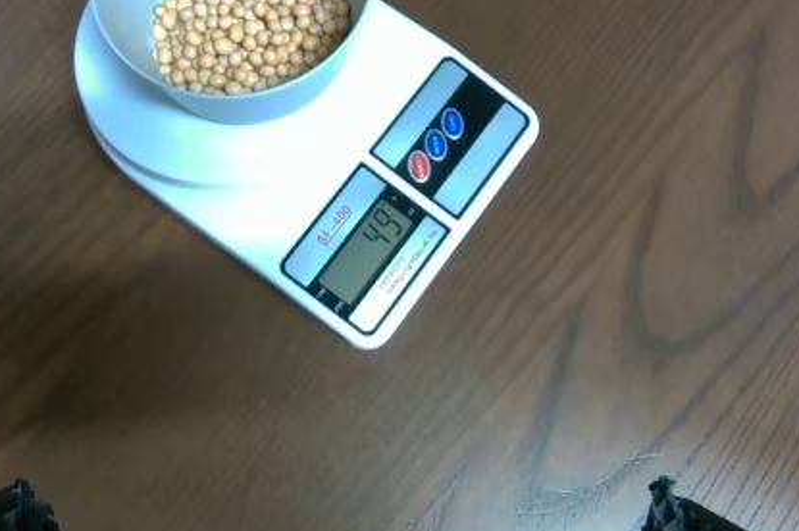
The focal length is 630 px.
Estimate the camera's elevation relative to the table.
30.8cm
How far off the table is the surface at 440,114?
2.0cm
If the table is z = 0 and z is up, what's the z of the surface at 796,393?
0.0cm
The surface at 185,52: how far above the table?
5.1cm
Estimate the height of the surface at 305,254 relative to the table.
2.1cm
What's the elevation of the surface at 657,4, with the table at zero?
0.0cm
